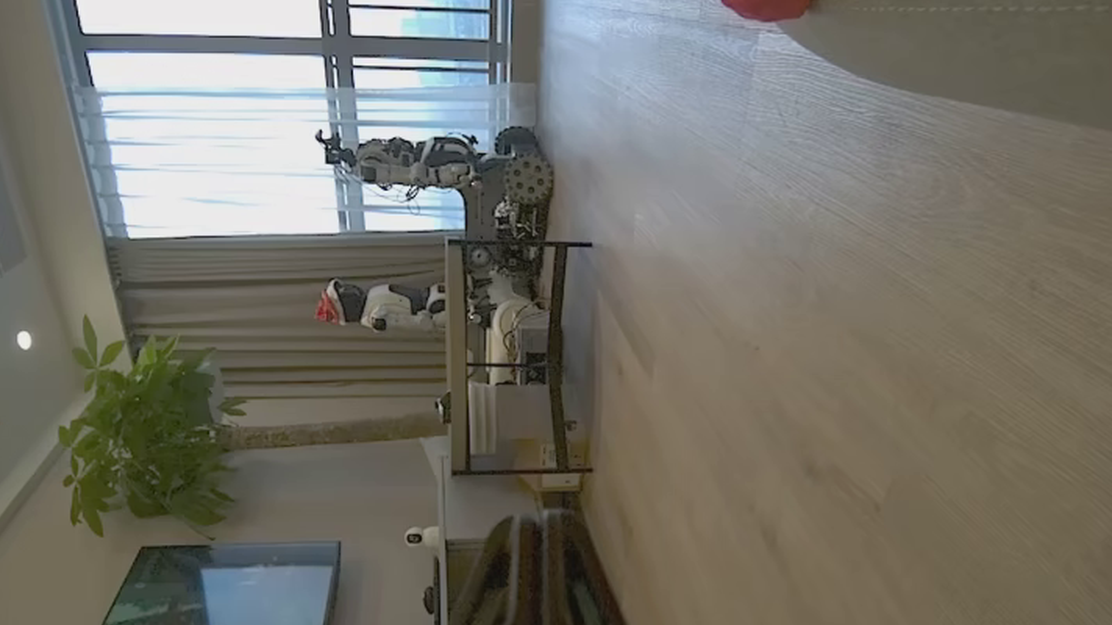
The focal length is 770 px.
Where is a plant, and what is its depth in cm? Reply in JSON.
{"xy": [141, 441], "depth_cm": 346.6}
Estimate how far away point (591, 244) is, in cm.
248.4
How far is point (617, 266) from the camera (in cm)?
214.8
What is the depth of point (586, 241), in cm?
254.0
